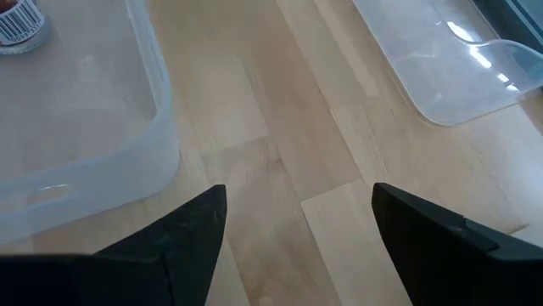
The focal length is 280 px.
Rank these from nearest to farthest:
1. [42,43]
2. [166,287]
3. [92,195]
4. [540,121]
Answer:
1. [166,287]
2. [92,195]
3. [42,43]
4. [540,121]

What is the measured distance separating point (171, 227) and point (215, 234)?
0.024 metres

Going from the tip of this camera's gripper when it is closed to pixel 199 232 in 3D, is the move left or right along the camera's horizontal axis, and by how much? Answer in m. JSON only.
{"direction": "left", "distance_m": 0.030}

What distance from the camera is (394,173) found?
0.187 meters

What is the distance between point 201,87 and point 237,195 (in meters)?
0.080

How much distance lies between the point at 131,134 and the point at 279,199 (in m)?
0.100

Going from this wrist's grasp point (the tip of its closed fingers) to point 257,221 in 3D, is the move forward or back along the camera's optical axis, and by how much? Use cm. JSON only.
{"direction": "forward", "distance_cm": 5.4}

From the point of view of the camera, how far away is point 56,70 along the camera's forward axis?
0.177 meters

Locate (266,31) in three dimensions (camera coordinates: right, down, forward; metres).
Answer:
(-0.003, -0.095, 0.216)

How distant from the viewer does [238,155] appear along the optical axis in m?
0.176

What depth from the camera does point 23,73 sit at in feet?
0.568

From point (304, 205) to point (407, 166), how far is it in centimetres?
8.1

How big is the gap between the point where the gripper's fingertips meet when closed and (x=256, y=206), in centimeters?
6.1

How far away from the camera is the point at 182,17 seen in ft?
0.684

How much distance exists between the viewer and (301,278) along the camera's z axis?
6.10 inches

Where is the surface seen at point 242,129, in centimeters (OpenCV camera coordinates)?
(-1.9, -1.5, 18.3)

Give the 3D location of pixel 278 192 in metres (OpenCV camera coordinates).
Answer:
(0.005, 0.025, 0.171)

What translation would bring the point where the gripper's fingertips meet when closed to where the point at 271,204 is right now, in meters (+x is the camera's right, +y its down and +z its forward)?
(-0.010, 0.013, 0.059)

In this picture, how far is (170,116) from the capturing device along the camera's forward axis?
0.178 m

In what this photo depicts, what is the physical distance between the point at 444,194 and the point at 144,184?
0.195 m

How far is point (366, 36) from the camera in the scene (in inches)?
9.02

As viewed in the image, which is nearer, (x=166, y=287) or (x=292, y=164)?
(x=166, y=287)

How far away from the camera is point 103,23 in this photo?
7.71 inches

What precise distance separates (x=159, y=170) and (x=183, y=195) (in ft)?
0.072

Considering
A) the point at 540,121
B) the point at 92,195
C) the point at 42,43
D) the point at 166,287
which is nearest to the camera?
the point at 166,287

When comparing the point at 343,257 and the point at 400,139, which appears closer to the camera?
the point at 343,257

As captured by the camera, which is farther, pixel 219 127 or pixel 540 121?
pixel 540 121
